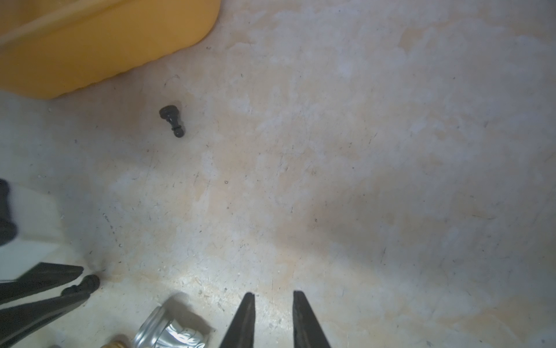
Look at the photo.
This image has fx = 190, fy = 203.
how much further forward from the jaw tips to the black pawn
10.8 cm

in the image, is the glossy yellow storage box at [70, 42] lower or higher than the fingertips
higher

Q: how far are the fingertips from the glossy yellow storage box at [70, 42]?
20.0 cm

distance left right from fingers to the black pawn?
9.1 cm left

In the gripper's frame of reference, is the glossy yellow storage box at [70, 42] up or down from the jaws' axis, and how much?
10.7 cm up

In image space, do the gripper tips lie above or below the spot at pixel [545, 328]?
above

